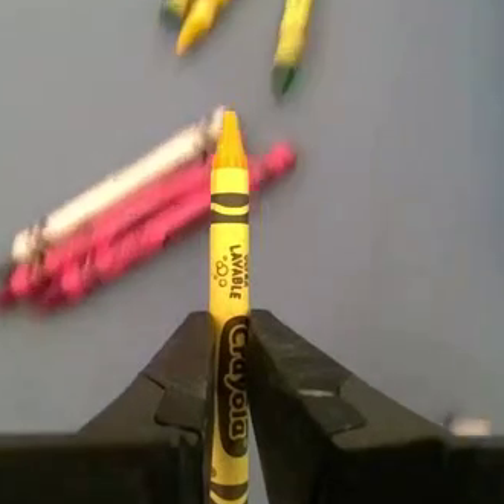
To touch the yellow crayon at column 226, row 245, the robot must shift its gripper 0.002m to the left, 0.022m up and 0.001m back.
